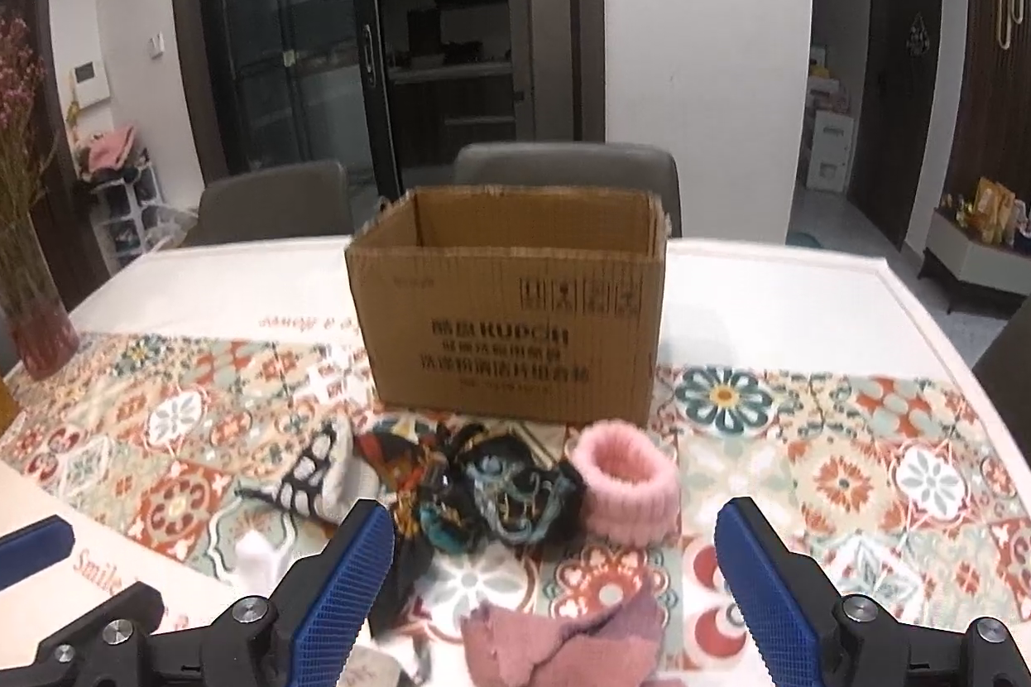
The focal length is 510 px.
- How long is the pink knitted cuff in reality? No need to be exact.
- 9 centimeters
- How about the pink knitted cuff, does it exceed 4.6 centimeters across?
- yep
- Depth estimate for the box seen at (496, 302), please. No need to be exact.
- 35 centimeters
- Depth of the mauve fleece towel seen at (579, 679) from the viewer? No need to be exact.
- 22 centimeters
